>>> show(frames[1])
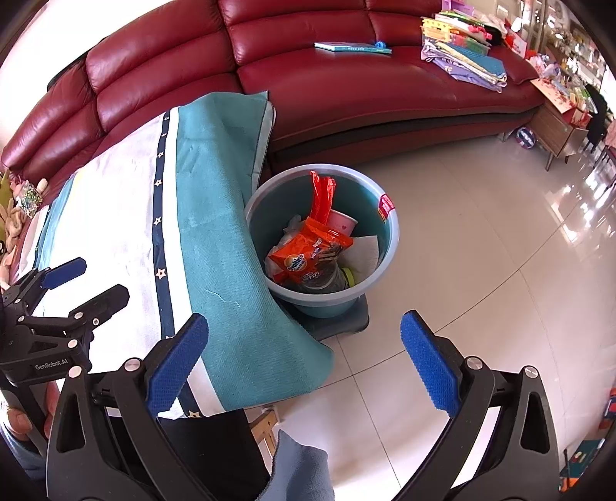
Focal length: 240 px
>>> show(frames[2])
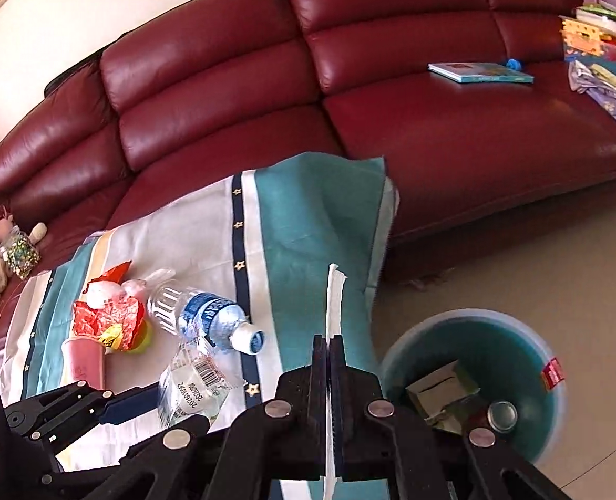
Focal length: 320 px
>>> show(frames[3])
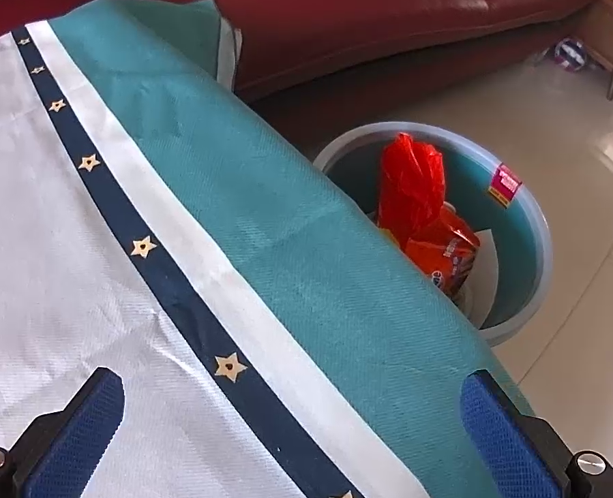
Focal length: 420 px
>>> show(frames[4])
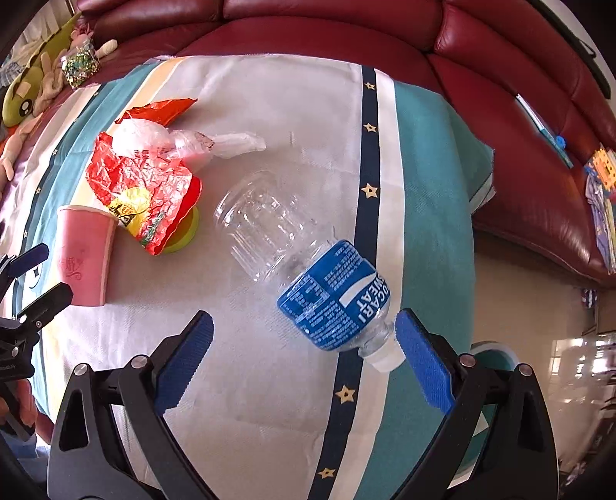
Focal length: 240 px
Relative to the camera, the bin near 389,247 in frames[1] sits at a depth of 30.7 centimeters.
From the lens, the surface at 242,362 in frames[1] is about 21.4 centimeters away.
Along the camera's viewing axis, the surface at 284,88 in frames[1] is 56.5 centimeters out.
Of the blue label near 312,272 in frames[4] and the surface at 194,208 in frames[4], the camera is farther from the surface at 194,208 in frames[4].
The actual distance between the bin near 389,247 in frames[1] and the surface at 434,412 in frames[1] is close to 60.6 centimeters.
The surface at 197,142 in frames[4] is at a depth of 18.0 centimeters.
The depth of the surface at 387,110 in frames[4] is 24.9 centimeters.
